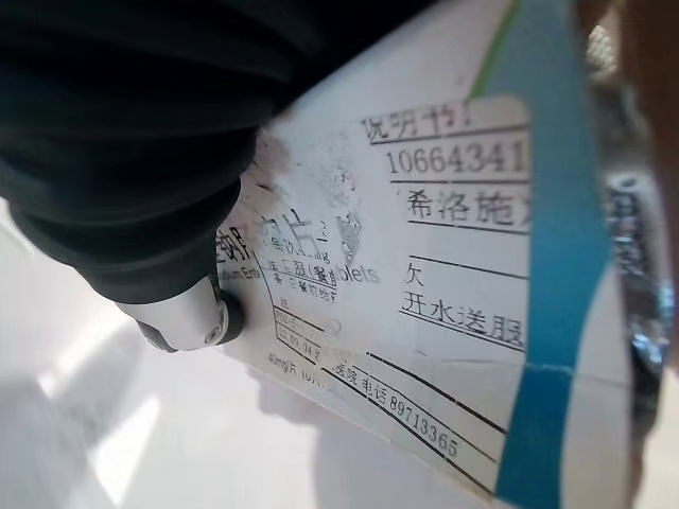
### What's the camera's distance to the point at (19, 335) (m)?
0.208 m

